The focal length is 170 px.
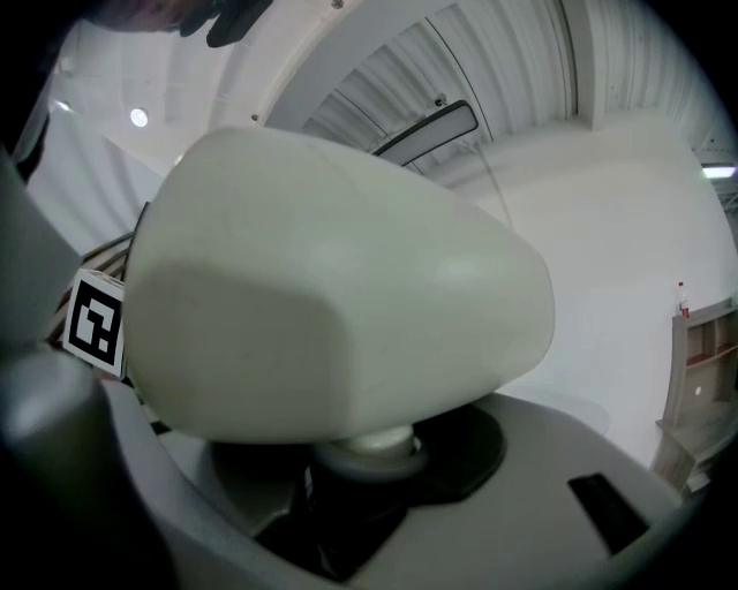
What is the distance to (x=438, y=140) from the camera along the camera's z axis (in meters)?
0.75

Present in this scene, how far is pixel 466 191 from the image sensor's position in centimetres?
103.5

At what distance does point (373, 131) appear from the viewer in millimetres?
994

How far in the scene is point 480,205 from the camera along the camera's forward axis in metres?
0.96

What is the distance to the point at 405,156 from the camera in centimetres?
88.4

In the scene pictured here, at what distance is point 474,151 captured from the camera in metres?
1.00

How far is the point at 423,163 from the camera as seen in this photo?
4.042ft

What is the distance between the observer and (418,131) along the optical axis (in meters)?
0.72

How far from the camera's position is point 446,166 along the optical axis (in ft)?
3.81
